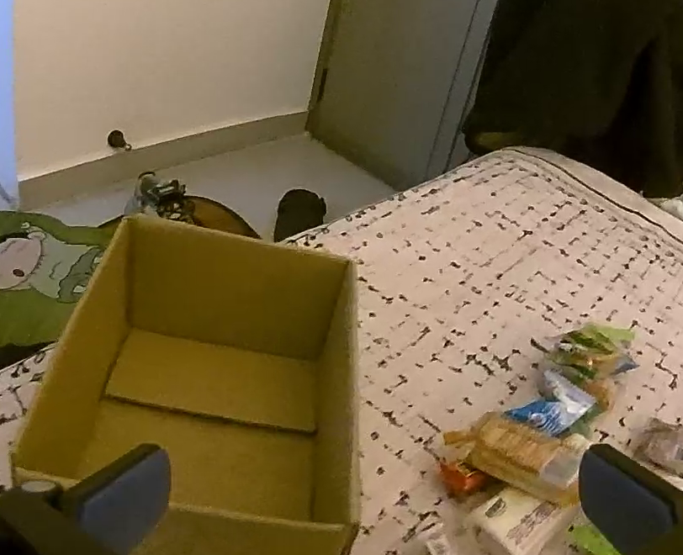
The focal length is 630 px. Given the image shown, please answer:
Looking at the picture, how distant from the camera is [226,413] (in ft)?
1.290

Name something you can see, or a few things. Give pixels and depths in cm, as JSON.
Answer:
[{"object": "bed", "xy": [678, 261], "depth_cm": 66.1}, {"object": "open cardboard box", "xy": [209, 403], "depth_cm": 39.6}, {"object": "snacks", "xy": [541, 455], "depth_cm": 34.9}]

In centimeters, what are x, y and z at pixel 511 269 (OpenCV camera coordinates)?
(16.5, -0.8, 59.4)

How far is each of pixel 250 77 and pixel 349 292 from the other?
4.496 feet

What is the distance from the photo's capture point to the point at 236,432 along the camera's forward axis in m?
0.383

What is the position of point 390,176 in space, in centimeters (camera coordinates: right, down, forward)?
(13.4, -28.0, 171.4)

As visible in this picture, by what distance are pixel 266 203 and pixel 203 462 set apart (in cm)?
118.8

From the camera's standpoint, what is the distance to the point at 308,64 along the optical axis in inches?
68.31

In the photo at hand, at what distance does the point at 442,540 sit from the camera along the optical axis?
0.326 meters

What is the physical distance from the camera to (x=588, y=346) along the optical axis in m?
0.470

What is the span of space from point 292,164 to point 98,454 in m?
1.407

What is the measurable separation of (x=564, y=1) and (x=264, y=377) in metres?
0.675

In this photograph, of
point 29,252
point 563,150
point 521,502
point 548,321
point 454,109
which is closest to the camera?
point 521,502

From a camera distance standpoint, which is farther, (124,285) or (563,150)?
(563,150)

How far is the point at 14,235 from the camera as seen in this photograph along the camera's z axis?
3.954 feet

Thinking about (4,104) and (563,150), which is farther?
(4,104)

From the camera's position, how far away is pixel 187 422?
0.380 m

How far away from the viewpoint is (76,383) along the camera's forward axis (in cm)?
31.9
